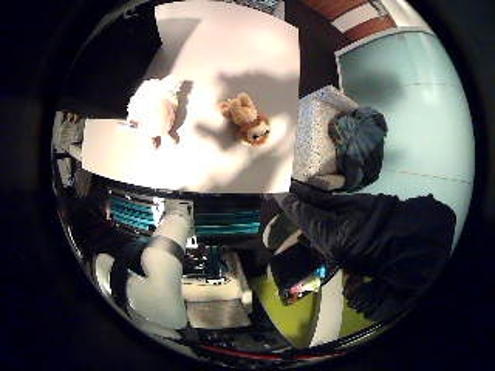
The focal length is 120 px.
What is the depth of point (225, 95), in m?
0.293
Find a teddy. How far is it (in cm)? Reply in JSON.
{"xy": [240, 110], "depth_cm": 24.9}
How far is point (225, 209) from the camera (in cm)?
35.4
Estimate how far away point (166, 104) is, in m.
0.180
